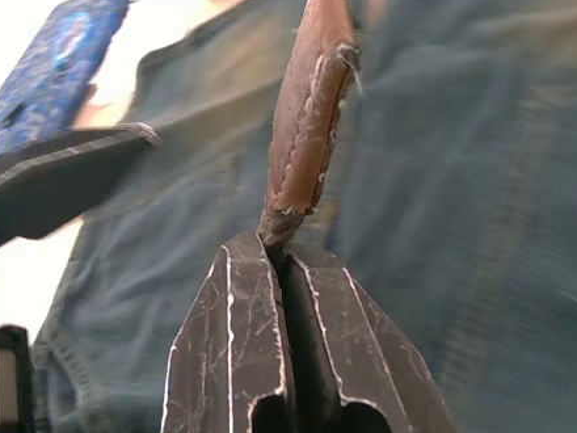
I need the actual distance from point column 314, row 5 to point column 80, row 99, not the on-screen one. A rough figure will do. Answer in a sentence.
The vector from point column 314, row 5 to point column 80, row 99 has a length of 22 in.
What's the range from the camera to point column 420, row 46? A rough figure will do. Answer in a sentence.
Point column 420, row 46 lies at roughly 11 in from the camera.
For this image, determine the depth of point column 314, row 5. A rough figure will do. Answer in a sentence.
Seen from the camera, point column 314, row 5 lies at a depth of 3 in.
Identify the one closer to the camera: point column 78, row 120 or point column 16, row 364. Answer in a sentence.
Between point column 78, row 120 and point column 16, row 364, the one closer to the camera is point column 16, row 364.
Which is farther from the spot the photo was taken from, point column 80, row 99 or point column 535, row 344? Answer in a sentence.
Given point column 80, row 99 and point column 535, row 344, the farther one from the lens is point column 80, row 99.
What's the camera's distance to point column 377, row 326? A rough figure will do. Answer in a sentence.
Point column 377, row 326 sits 3 in from the camera.
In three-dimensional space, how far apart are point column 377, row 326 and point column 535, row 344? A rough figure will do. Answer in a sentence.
The 3D distance between point column 377, row 326 and point column 535, row 344 comes to 5 in.
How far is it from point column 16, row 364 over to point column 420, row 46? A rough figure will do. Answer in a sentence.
As the crow flies, point column 16, row 364 to point column 420, row 46 is 10 in.
